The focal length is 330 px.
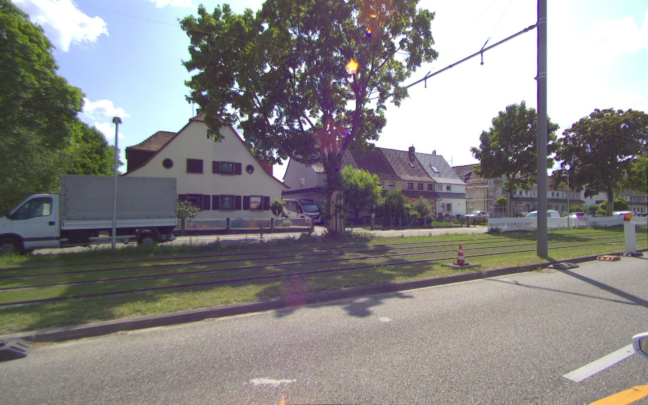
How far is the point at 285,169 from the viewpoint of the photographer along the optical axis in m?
44.3

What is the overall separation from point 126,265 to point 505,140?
85.6 feet

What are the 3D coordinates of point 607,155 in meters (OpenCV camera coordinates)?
(27.36, -4.63, 32.32)

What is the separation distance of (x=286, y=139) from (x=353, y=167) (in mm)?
19674

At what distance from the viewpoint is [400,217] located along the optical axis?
3075 cm

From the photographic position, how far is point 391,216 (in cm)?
3461

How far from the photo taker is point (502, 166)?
2558 cm

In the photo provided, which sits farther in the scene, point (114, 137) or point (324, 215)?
point (324, 215)

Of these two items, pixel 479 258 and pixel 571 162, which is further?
pixel 571 162

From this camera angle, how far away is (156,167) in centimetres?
2567

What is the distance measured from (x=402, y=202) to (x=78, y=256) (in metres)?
27.8

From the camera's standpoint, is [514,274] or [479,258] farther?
[479,258]

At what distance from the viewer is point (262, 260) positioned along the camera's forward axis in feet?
32.9

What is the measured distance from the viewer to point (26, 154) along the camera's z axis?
1664 cm

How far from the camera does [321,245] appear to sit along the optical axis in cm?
1413

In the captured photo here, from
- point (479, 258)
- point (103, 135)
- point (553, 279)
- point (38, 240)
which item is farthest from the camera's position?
point (103, 135)

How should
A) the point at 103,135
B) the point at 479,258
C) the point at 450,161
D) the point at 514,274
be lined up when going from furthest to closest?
the point at 450,161 → the point at 103,135 → the point at 479,258 → the point at 514,274

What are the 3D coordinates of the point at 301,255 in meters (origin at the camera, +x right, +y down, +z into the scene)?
(-0.83, 1.61, 10.97)

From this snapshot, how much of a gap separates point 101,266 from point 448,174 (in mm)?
49042

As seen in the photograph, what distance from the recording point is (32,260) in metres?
9.79

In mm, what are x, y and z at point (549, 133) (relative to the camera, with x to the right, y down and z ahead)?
(17108, -5261, 25478)

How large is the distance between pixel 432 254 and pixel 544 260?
321 cm

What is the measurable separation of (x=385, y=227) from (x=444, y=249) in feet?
50.3
